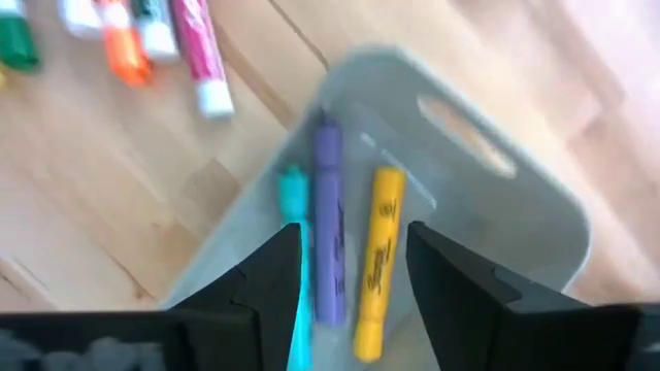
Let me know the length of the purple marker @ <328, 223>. 12.0 cm
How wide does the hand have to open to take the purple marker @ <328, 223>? 1.6 cm
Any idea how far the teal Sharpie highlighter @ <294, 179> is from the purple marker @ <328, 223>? 3.2 cm
